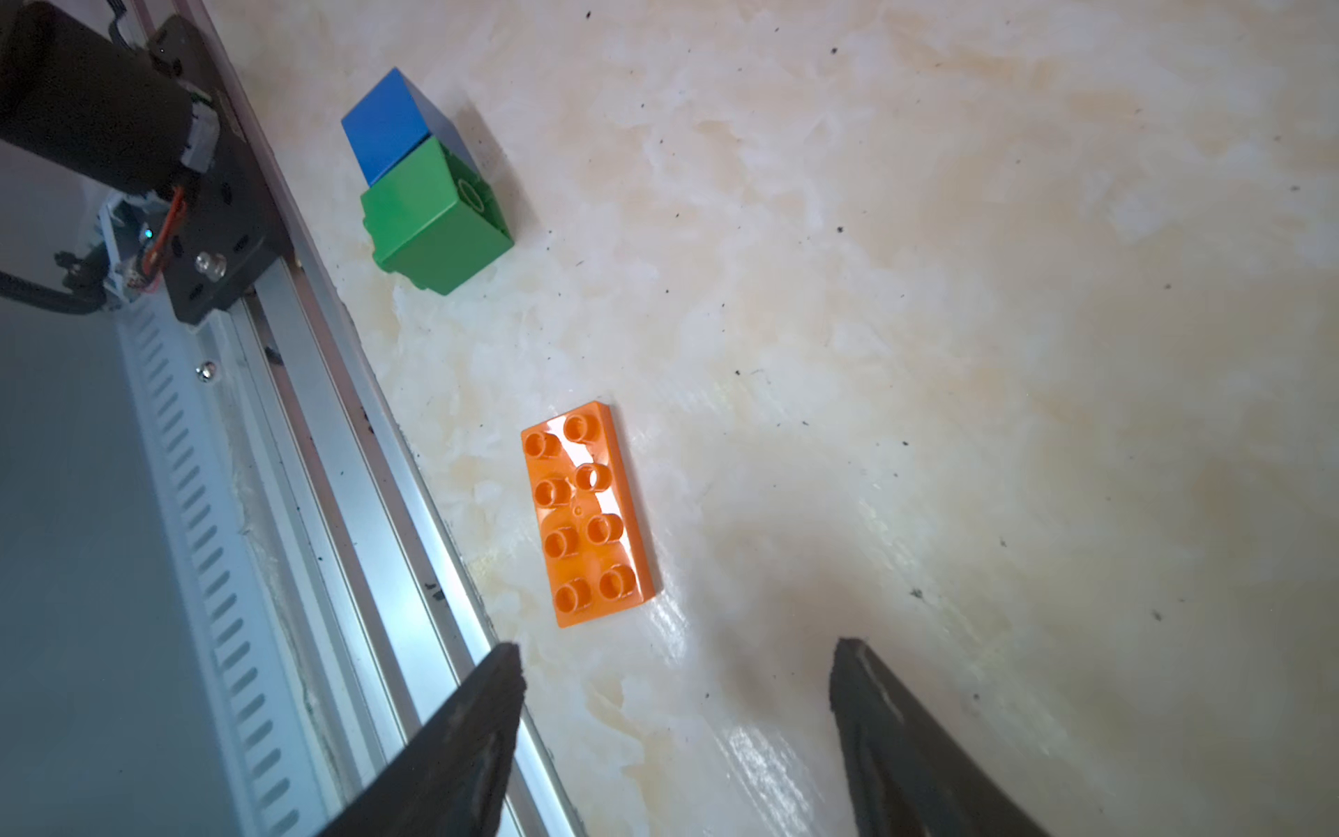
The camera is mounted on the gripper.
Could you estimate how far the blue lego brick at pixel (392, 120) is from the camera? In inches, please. 7.2 inches
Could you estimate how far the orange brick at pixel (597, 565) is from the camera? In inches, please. 6.0 inches
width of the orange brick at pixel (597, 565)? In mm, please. 33 millimetres
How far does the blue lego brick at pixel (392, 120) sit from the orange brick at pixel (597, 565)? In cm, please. 17.6 centimetres
